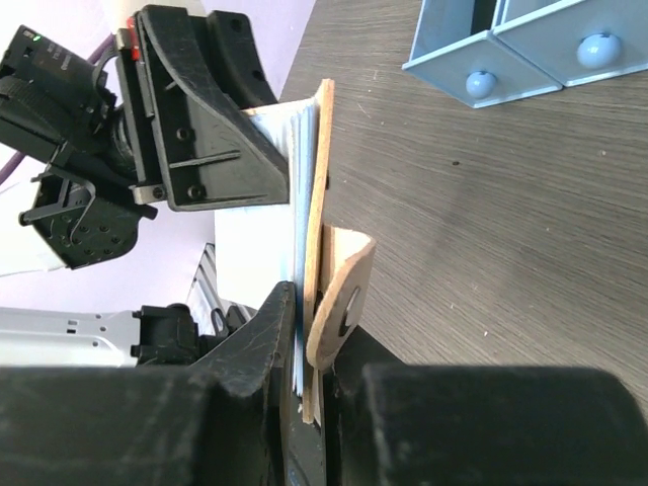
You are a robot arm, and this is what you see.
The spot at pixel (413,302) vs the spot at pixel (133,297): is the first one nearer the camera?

yes

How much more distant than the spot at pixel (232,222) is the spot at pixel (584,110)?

The depth offset of the spot at pixel (584,110) relative to the spot at pixel (232,222) is 5.3 cm.

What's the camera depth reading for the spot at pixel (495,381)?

The spot at pixel (495,381) sits 3.4 cm from the camera.

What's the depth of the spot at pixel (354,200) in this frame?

The camera sees the spot at pixel (354,200) at a depth of 45.4 cm.

